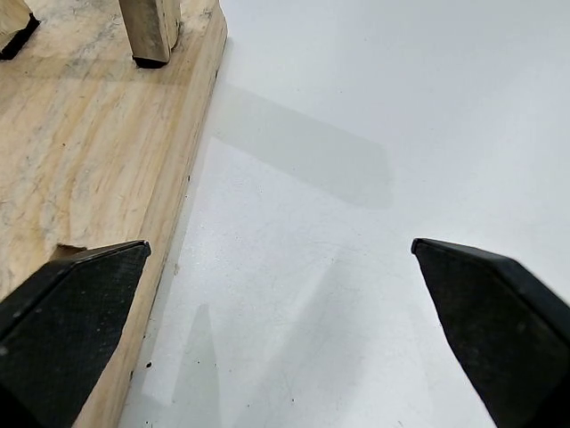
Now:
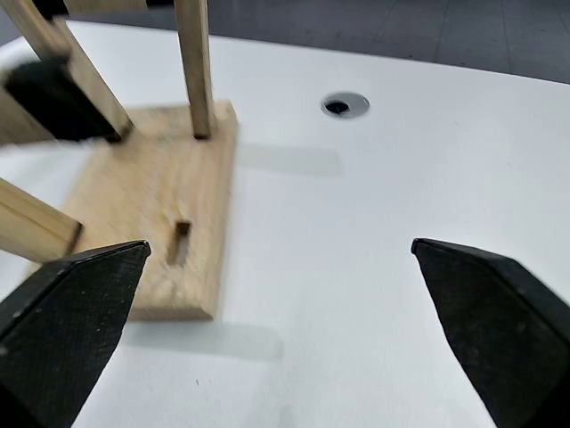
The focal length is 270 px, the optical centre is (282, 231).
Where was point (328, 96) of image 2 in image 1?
out of view
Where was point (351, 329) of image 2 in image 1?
[361, 178]
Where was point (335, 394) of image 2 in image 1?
[328, 237]
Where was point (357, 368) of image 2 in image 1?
[359, 216]
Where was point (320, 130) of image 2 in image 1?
out of view
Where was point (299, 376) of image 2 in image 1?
[290, 215]
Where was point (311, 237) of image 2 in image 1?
[332, 74]
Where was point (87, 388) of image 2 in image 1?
on the gripper
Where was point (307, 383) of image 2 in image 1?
[298, 223]
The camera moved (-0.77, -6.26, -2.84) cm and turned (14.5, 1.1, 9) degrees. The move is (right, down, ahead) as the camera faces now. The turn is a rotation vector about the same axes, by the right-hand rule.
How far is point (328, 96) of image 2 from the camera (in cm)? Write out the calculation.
In image 1: out of view, so can't triangulate
Estimated depth ≈ 34.4 cm
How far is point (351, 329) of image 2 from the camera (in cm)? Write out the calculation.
In image 1: (361, 178)
Lens distortion: small
Corrected for the turn = (361, 178) rotated by (-14.5, -1.1, -9) degrees = (350, 236)
Shift in y = 236 - 329 = -93 px
Pixels from centre = 236 - 231 = 5 px
Depth = (focal length · move down - pixels from centre · move ahead) / shift = (270 · (-6.26) - 5 · (-2.84)) / (-93) = (-1690.2 - (-14.2)) / (-93) = -1676 / (-93) = 18.0 cm
